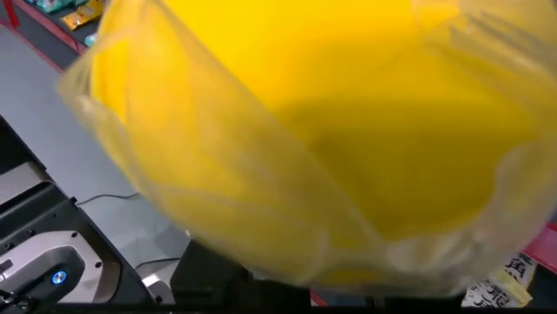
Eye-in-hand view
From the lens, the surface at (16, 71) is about 164.5 centimeters away.
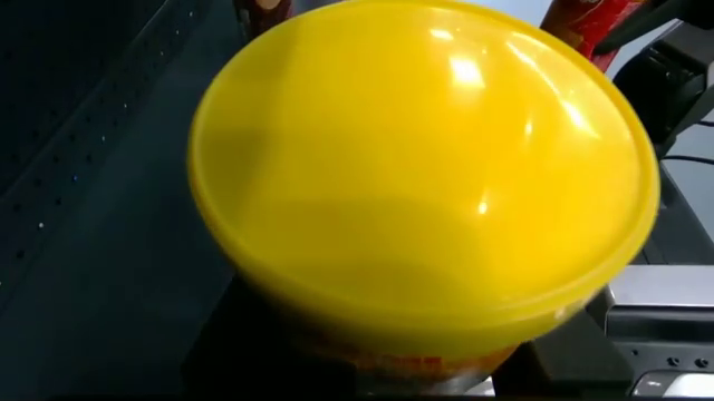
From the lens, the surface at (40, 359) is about 24.3 centimeters away.
